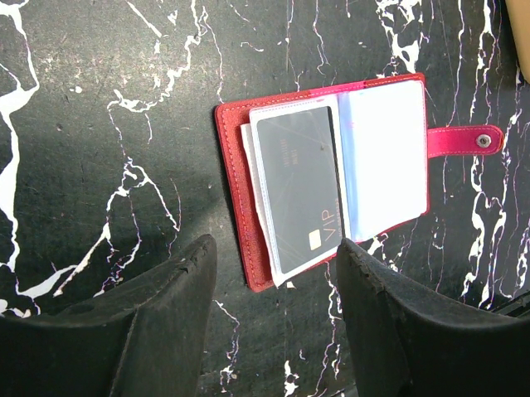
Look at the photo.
Question: Please state where the dark credit card is relative to the camera as three numbers (x, y, z) in centimetres, using axes x right, y down, z forward.
Answer: (0.8, -3.6, 19.2)

